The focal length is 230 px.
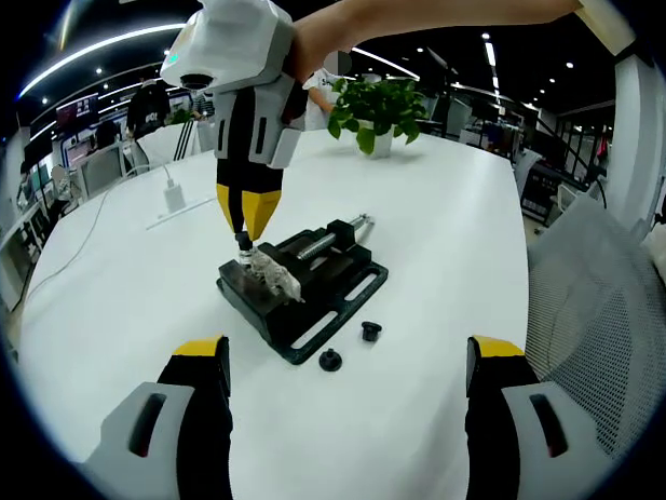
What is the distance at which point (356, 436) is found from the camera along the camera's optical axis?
0.122m

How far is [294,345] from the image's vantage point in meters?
0.185

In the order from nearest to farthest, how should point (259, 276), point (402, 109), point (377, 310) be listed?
point (259, 276) → point (377, 310) → point (402, 109)

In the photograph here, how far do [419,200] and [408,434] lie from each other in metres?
0.428

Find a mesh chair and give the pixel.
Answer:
(606, 314)

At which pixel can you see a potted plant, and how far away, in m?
(380, 109), 0.619 m

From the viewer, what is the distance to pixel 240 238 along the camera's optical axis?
0.190 meters

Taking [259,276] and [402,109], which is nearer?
[259,276]

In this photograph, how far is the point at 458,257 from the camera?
29.3cm

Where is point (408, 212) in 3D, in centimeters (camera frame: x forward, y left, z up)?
(40.2, -13.9, 7.0)

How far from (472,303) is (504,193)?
567mm

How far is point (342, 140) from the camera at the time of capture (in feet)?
3.249

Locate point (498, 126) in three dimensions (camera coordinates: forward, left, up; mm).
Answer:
(3245, -3338, 2500)

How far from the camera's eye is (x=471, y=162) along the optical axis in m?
0.890

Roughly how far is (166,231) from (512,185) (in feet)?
3.531

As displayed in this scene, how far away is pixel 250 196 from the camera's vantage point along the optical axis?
0.161 m

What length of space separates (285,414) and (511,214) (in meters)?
0.600

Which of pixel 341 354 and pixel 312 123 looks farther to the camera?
pixel 312 123

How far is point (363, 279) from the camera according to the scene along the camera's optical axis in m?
0.254
